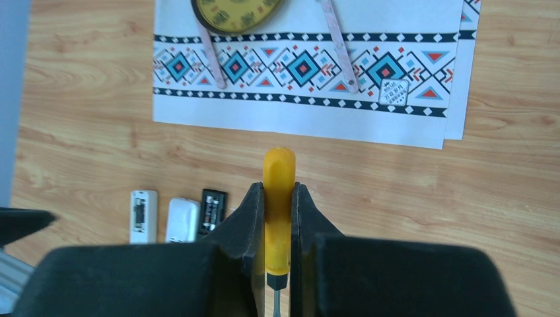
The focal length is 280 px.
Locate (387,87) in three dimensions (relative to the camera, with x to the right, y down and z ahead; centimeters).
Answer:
(12.3, -7.7, 31.3)

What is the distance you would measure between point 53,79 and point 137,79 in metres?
0.219

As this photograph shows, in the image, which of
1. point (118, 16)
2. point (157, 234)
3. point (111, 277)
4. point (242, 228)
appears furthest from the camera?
point (118, 16)

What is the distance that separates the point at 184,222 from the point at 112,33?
0.348 meters

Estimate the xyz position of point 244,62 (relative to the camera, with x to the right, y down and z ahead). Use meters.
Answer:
(-0.043, -0.126, 0.378)

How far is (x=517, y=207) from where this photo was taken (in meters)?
0.271

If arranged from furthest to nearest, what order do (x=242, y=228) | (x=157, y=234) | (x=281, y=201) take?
1. (x=157, y=234)
2. (x=281, y=201)
3. (x=242, y=228)

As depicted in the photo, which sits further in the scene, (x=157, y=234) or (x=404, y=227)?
(x=157, y=234)

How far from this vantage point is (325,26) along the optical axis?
33.9cm

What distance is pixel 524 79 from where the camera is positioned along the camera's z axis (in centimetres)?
27.0

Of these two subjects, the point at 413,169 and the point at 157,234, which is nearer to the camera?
the point at 413,169

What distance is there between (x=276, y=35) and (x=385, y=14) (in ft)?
0.429

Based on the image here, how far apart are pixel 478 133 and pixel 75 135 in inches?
24.08

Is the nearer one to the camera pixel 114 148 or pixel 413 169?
pixel 413 169

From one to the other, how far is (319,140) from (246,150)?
0.100m

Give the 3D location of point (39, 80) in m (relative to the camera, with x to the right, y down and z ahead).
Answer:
(-0.465, -0.149, 0.550)

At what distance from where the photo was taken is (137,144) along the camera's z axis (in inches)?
17.85

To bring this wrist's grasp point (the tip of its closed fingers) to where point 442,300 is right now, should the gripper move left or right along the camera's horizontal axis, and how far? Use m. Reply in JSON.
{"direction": "right", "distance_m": 0.024}

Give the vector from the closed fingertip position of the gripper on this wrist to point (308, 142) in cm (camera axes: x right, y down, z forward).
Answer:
(4.4, -3.5, 19.9)

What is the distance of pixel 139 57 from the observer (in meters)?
0.454

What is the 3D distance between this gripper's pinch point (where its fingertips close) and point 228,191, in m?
0.249

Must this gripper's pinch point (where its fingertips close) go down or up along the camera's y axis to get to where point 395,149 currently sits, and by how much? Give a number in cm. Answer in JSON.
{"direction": "up", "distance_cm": 2.6}

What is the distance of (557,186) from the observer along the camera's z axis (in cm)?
26.0

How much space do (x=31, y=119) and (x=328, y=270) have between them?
0.725m

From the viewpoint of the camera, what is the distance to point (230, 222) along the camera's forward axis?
0.093 metres

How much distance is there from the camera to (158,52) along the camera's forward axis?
0.423 meters

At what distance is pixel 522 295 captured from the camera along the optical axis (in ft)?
0.881
